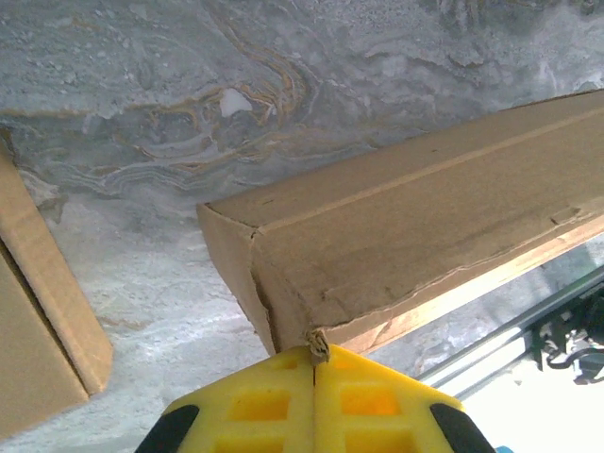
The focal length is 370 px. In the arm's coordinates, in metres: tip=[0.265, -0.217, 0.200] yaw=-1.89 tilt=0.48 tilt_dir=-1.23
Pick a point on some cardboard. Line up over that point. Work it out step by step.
Cardboard: pixel (55, 351)
Spot straight below the gripper: (287, 335)
Gap right in the picture: about -0.090 m
Gap up in the picture: about -0.046 m
Picture right, in the arm's axes = (cos(yaw), sin(yaw)) = (cos(-1.89), sin(-1.89)) = (-0.314, -0.949)
Picture up, in the arm's axes = (-sin(yaw), cos(yaw)) = (0.949, -0.314)
Move = gap right * picture right + gap up * picture up = -0.090 * (-0.314, -0.949) + (-0.046) * (0.949, -0.314) = (-0.015, 0.100) m
Goal = tip + move = (0.265, -0.217) + (-0.015, 0.100) = (0.250, -0.117) m
Distance to move = sqrt((-0.015)^2 + 0.100^2) = 0.101 m
Lined up before moving (within 0.02 m)? 0.101 >= 0.02, so no
